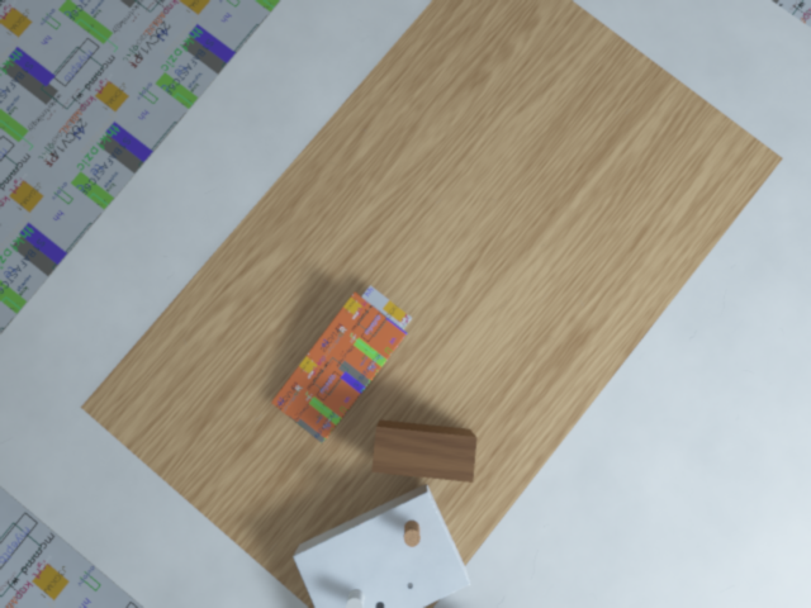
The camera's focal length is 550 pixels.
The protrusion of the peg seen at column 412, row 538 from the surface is 23 mm.
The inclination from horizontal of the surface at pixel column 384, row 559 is 0°.
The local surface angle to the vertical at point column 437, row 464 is 90°.
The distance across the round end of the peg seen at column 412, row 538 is 11 mm.
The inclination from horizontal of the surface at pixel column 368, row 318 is 9°.
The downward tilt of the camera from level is 84°.
